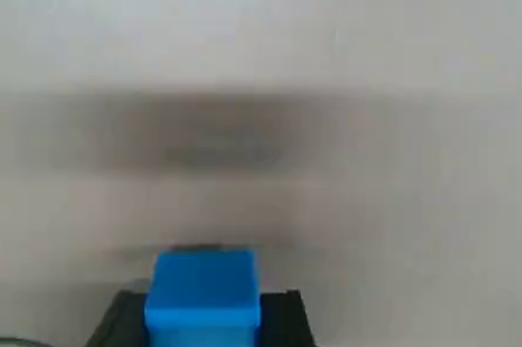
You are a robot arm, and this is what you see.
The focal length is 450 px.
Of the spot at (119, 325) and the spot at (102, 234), the spot at (102, 234) is lower.
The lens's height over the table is 16 cm.
